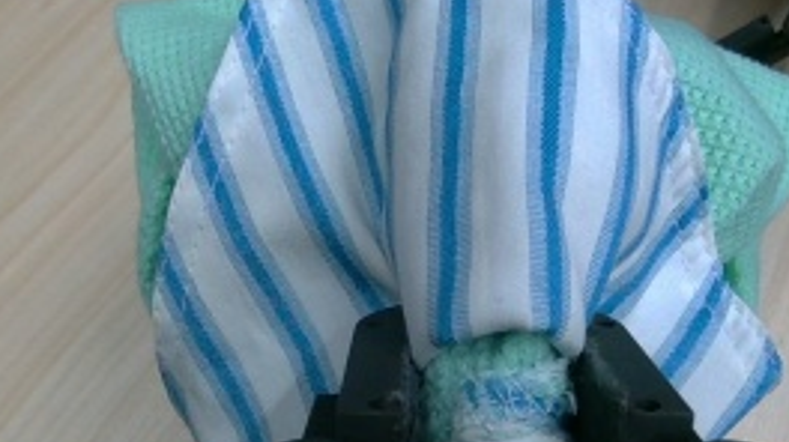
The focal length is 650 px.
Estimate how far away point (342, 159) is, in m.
0.10
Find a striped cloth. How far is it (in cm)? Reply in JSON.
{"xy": [443, 168], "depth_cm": 8.7}
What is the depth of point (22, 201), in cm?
23.8
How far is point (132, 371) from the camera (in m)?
0.22
